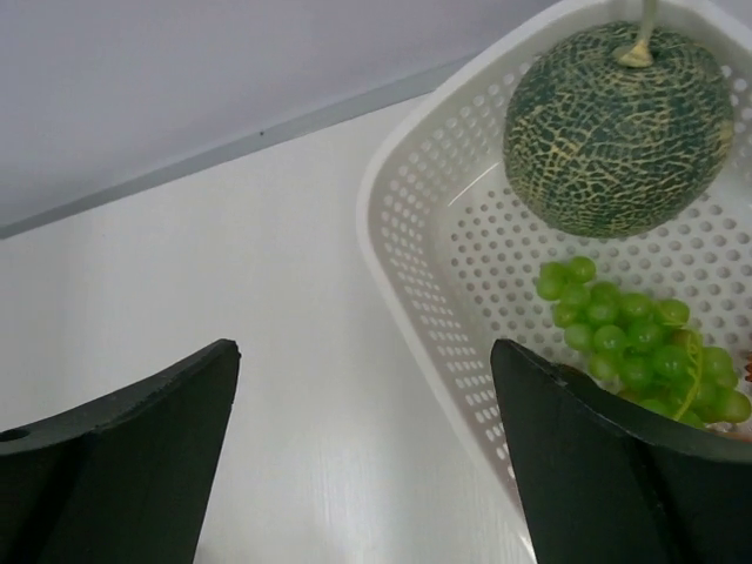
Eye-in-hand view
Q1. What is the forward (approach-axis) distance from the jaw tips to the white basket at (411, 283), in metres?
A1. Approximately 0.126 m.

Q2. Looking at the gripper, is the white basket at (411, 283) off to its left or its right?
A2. Right.

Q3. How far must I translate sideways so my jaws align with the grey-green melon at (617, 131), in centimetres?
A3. Right by 12.1 cm.

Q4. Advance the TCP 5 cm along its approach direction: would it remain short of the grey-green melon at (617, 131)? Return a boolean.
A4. True

